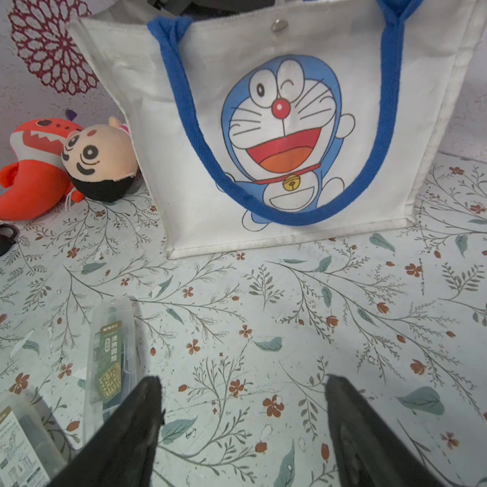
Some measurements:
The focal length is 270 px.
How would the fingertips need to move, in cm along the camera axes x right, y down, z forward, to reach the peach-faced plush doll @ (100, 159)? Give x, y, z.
-21.0, -15.8, 30.0
